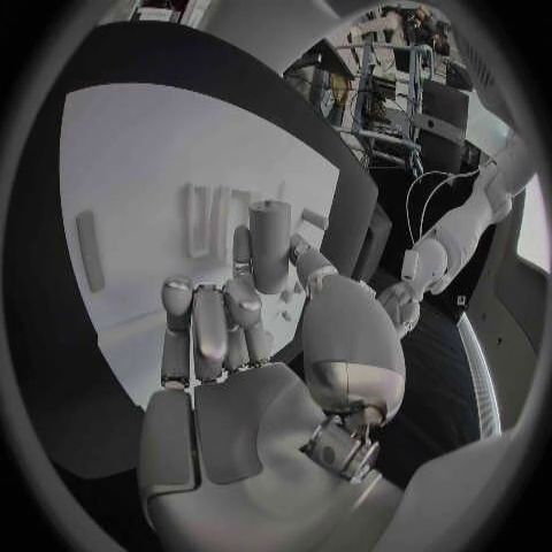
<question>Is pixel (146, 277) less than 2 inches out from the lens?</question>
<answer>No</answer>
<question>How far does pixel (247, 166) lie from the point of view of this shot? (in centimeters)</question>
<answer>15.1 centimeters</answer>
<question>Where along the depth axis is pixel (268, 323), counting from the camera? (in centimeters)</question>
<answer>30.8 centimeters</answer>
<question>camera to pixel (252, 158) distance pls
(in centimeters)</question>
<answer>15.0 centimeters</answer>
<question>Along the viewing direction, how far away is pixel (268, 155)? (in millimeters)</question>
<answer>162 millimeters</answer>
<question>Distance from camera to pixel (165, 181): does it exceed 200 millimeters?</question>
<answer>No</answer>
